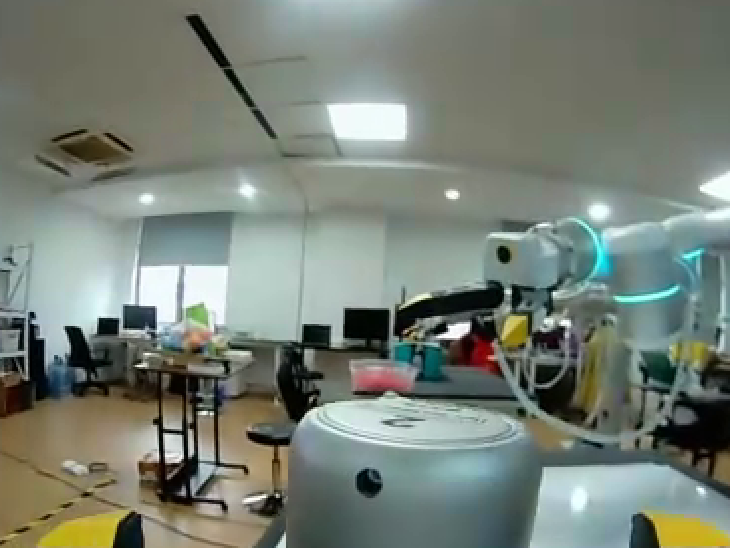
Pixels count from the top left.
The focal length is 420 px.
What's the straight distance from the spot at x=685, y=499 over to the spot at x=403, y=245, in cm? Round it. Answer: Just about 485 cm.
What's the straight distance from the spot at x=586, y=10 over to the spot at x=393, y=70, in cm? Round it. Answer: Just about 130 cm.
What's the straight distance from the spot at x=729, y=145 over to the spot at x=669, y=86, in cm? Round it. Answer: Just about 108 cm.
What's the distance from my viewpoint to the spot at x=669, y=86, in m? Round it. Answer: The depth is 2.04 m.
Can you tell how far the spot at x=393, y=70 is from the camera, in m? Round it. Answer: 2.57 m, roughly.
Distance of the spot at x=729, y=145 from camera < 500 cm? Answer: Yes
